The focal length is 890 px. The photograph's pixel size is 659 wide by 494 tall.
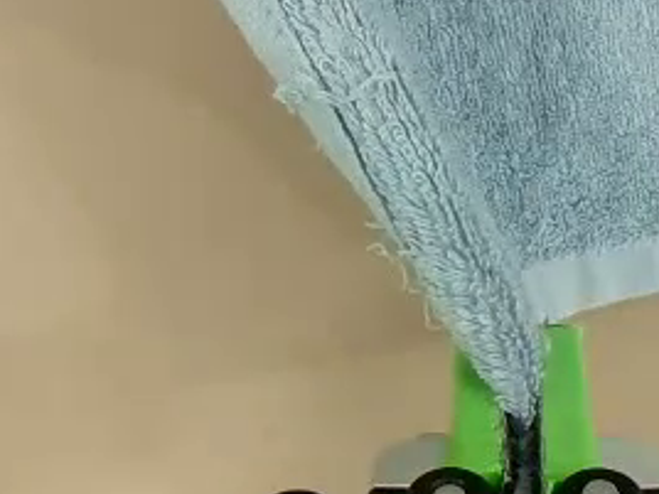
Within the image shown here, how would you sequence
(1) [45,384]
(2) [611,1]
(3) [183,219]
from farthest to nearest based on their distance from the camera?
1. (1) [45,384]
2. (3) [183,219]
3. (2) [611,1]

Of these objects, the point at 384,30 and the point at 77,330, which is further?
the point at 77,330

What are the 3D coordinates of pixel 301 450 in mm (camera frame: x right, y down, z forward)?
(-11, 68, 296)

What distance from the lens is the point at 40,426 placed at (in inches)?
11.74

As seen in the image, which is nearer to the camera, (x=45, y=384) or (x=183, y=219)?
(x=183, y=219)

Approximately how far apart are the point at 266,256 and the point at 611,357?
0.11m

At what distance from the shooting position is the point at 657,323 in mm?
273

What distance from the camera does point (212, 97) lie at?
0.25 metres

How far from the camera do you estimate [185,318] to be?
0.28 metres

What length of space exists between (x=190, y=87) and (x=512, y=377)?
0.506 ft

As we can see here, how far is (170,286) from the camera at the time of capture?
0.902ft

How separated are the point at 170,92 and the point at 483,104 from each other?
0.09 metres

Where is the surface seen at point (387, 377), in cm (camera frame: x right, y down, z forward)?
(1.8, 4.2, 28.3)

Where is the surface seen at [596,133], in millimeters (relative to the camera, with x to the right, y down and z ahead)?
(77, -33, 250)

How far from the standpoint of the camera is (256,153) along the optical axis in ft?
0.84

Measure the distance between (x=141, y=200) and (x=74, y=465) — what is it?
105mm

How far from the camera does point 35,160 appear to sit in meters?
0.26

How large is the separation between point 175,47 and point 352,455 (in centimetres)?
14.4

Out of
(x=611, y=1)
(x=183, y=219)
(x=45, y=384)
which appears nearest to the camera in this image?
(x=611, y=1)

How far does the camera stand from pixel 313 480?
0.30 meters

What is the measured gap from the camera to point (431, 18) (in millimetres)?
240

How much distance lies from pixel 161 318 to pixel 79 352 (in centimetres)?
3.2

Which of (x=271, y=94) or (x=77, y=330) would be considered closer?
(x=271, y=94)
